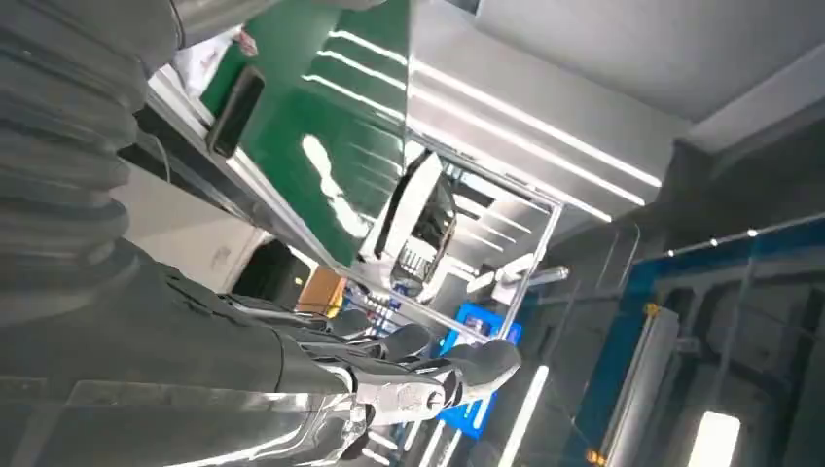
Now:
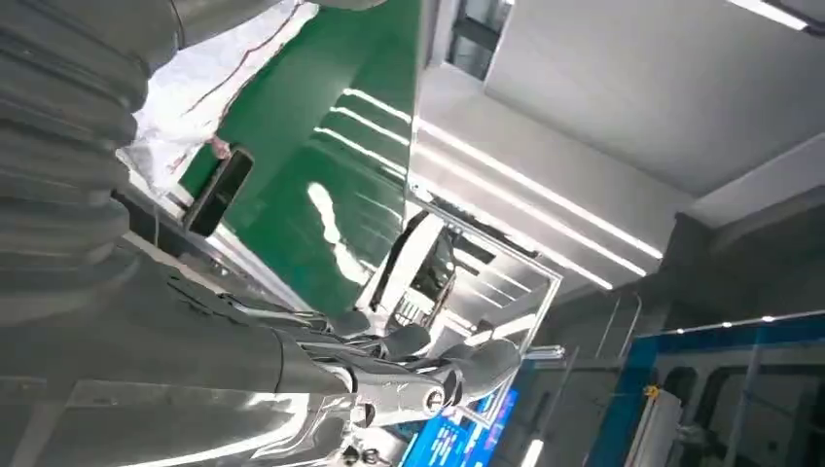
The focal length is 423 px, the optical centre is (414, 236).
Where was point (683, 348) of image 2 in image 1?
[681, 270]
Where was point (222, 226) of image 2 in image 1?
[240, 150]
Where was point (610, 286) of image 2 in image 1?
[609, 218]
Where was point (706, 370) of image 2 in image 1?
[703, 288]
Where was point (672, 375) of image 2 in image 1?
[671, 296]
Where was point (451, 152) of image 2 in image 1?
[446, 92]
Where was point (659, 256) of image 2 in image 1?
[657, 185]
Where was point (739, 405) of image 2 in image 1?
[734, 316]
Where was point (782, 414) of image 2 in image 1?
[773, 320]
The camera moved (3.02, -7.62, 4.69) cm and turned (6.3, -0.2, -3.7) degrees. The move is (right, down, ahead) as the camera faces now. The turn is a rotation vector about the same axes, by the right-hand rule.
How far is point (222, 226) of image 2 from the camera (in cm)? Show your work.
Match in image 1: (240, 150)
Lens distortion: small
Without the rotation = (240, 150) rotated by (-6.3, 0.2, 3.7) degrees = (249, 187)
Parallax in y = 187 − 226 = -39 px
Pixels from centre = 187 − 236 = -49 px
Depth = (focal length × move down − pixels from centre × move ahead) ÷ parallax = (423 × (-7.62) − (-49) × 4.69) ÷ (-39) = (-3223.26 − (-229.81)) ÷ (-39) = -2993.45 ÷ (-39) = 76.8 cm
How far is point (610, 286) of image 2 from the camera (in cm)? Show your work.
Match in image 1: (609, 218)
Lens distortion: small
Without the rotation = (609, 218) rotated by (-6.3, 0.2, 3.7) degrees = (611, 277)
Parallax in y = 277 − 286 = -9 px, too small to triangulate
Estimated depth ≈ 417.2 cm
